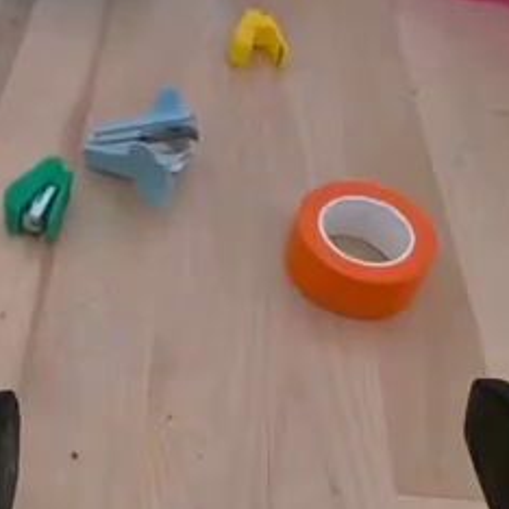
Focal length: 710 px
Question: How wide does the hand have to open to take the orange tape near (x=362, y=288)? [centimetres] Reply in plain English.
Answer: Around 5.8 centimetres, I'd say.

